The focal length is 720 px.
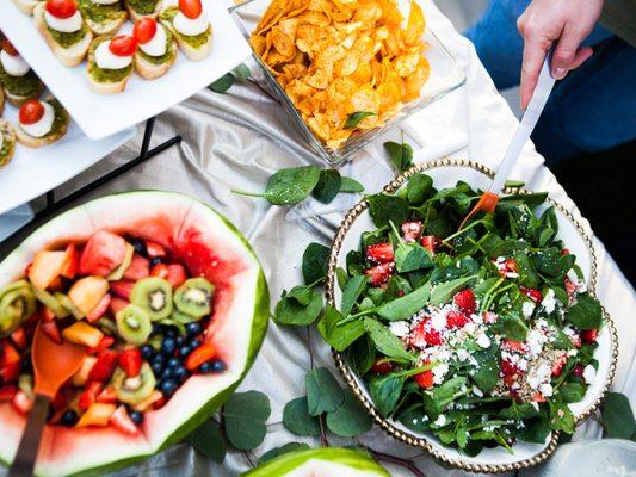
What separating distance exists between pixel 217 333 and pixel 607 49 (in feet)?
3.68

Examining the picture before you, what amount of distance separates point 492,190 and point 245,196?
375mm

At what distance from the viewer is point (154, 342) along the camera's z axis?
80 centimetres

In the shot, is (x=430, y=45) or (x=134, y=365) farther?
(x=430, y=45)

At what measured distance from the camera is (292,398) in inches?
40.1

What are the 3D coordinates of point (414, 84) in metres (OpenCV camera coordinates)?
(0.15, -0.24, 1.14)

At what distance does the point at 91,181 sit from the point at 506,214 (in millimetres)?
612

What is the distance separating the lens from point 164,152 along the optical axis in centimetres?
109

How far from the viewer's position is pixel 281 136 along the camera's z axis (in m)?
1.16

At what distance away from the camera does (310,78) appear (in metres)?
1.09

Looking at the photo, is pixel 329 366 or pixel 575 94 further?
pixel 575 94

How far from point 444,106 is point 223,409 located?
661mm

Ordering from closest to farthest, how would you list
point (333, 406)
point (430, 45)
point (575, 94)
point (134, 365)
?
1. point (134, 365)
2. point (333, 406)
3. point (430, 45)
4. point (575, 94)

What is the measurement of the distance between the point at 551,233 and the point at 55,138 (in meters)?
0.71

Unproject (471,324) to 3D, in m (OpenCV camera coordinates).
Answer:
(0.20, 0.11, 0.95)

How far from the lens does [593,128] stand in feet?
5.32

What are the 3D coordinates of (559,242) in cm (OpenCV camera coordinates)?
(37, 1, 109)

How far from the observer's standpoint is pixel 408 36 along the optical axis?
1146 millimetres

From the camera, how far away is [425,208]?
40.9 inches

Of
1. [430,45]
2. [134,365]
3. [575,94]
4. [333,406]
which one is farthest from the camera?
[575,94]

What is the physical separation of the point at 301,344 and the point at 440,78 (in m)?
0.50

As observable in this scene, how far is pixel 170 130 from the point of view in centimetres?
111

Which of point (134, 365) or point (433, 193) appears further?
point (433, 193)
